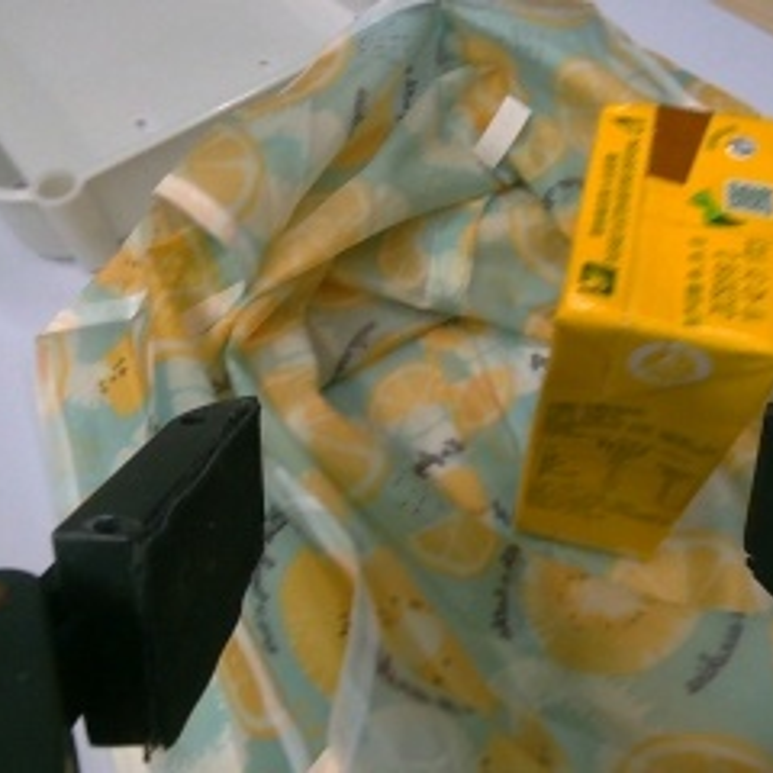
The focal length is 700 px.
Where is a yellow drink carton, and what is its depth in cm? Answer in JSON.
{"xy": [668, 365], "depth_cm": 12.7}
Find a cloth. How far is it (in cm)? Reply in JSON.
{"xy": [294, 278], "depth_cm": 21.1}
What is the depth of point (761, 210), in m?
0.134
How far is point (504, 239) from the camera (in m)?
0.240
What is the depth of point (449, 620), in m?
0.178
